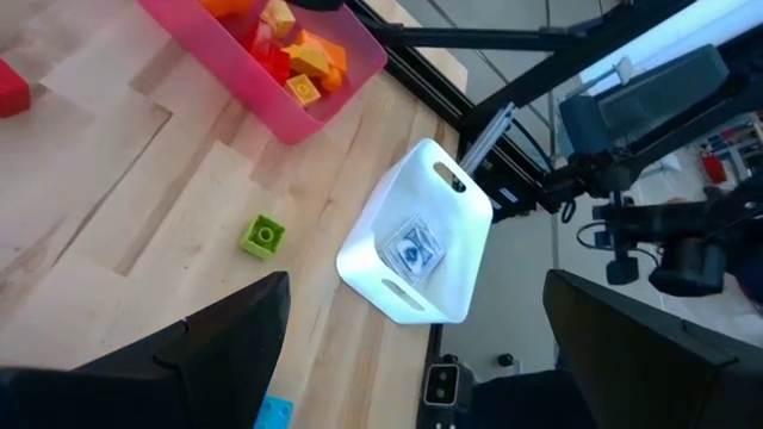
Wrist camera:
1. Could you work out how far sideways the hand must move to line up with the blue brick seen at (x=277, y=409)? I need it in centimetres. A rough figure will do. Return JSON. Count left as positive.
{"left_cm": 10}
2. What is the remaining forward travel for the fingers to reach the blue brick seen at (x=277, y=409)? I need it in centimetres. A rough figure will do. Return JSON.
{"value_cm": 15}
